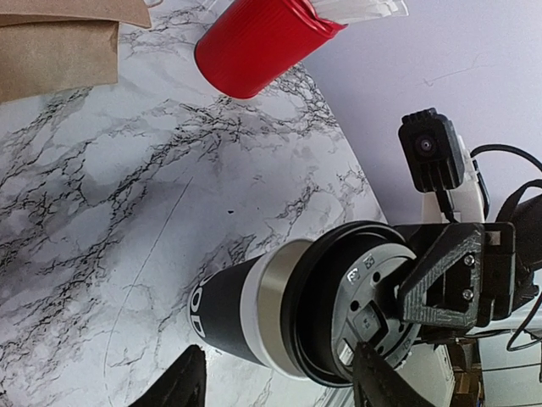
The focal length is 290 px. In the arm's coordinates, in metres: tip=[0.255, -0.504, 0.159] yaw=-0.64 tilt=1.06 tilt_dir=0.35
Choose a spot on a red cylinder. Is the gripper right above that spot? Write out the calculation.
Red cylinder: at (260, 37)
Going straight down, the gripper lands at: (148, 332)
Offset right in the image ≈ 0.030 m
Offset up in the image ≈ 0.266 m
Image right, in the arm's axes = (cos(yaw), sin(yaw)) = (cos(-0.64), sin(-0.64)) = (0.802, -0.597)
Image up, in the arm's axes = (-sin(yaw), cos(yaw)) = (0.597, 0.802)
Move = offset right × image right + offset up × image up = 0.030 × (0.802, -0.597) + 0.266 × (0.597, 0.802) = (0.183, 0.195) m
Target = tip + move = (0.255, -0.504) + (0.183, 0.195) = (0.438, -0.309) m
Length of the move = √(0.183² + 0.195²) = 0.267 m
Lined up (within 0.02 m)? 0.267 ≥ 0.02, so no
